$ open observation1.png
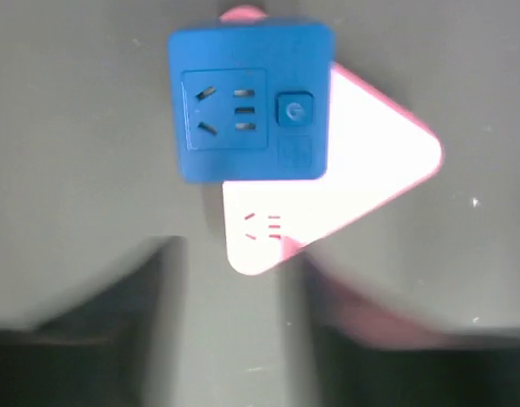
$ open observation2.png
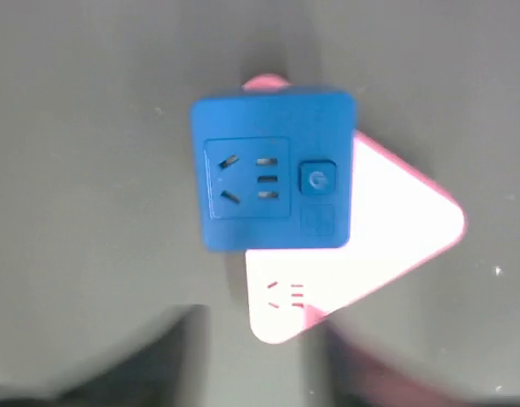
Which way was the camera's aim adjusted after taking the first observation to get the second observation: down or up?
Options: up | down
up
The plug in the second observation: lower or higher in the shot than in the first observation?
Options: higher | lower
lower
